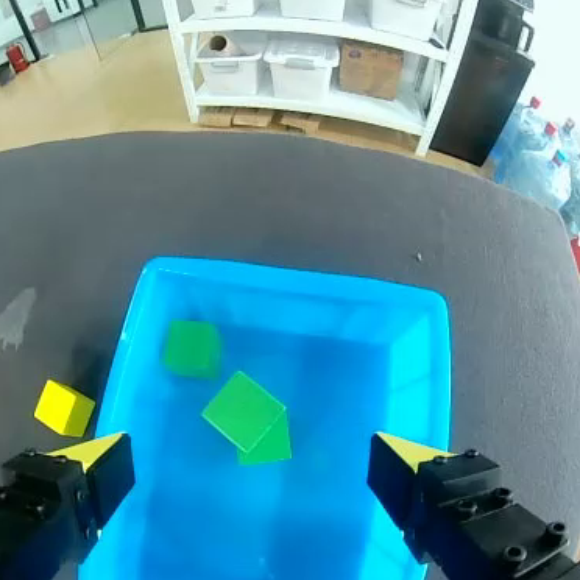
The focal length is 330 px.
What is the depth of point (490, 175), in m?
1.169
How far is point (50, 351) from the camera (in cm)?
23.6
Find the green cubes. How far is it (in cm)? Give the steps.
Position in the image: (245, 409)
Edge pixels: (230, 443), (279, 401)
Span in pixels = √((279 - 230)² + (443 - 401)²) = 65 px
Real span ≈ 3.0 cm
Depth = focal length × real span / span in pixels = 330 × 3.0 / 65 = 15.2 cm
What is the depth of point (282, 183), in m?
0.282
